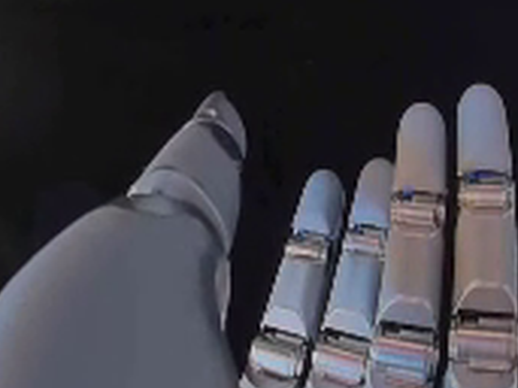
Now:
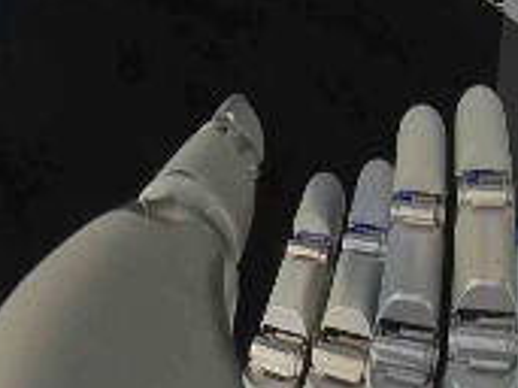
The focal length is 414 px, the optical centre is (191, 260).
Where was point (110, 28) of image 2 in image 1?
[142, 69]
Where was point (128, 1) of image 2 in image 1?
[154, 36]
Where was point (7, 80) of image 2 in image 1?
[51, 151]
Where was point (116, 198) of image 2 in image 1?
hidden
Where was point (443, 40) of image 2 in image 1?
out of view
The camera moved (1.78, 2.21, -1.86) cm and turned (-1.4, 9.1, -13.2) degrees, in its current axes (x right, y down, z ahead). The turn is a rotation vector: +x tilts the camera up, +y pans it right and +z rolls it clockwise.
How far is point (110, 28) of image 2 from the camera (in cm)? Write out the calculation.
Same point in image 1: (142, 69)
Lens distortion: too large to triangulate
Depth by eye: about 72.6 cm
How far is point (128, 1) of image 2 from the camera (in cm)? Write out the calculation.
Same point in image 1: (154, 36)
Lens distortion: too large to triangulate
Depth by eye: about 72.7 cm
